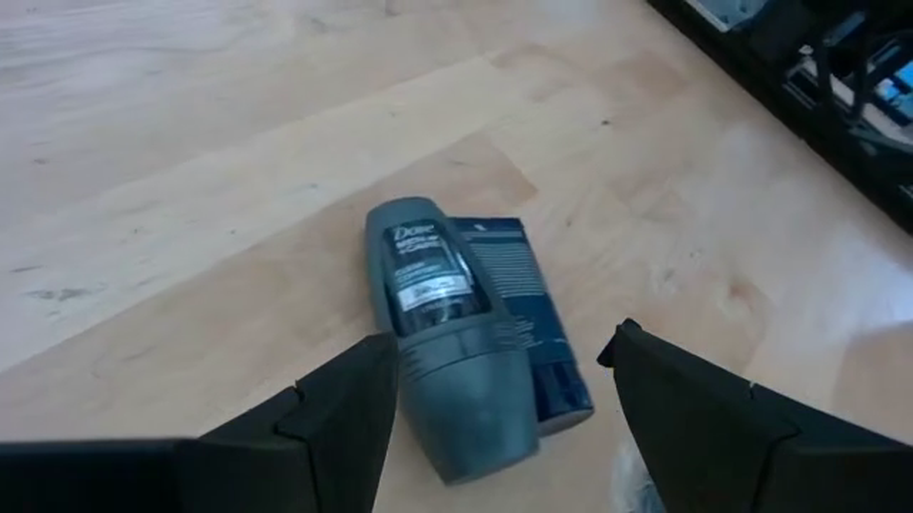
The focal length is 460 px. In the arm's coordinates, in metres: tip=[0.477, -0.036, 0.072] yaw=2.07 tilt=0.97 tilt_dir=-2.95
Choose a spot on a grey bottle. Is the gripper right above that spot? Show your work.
Grey bottle: at (438, 331)
Going straight down, the gripper lands at: (449, 381)
Error right in the image ≈ -0.004 m
Error up in the image ≈ 0.016 m
Image right, in the arm's axes = (cos(yaw), sin(yaw)) = (cos(2.07), sin(2.07)) = (-0.479, 0.878)
Image up, in the arm's axes = (-sin(yaw), cos(yaw)) = (-0.878, -0.479)
Move = error right * image right + error up * image up = -0.004 * (-0.479, 0.878) + 0.016 * (-0.878, -0.479) = (-0.012, -0.011) m
Goal = tip + move = (0.477, -0.036) + (-0.012, -0.011) = (0.465, -0.047) m
Length of the move = sqrt((-0.012)^2 + (-0.011)^2) = 0.016 m
Lined up (within 0.02 m)? 0.016 < 0.02, so yes
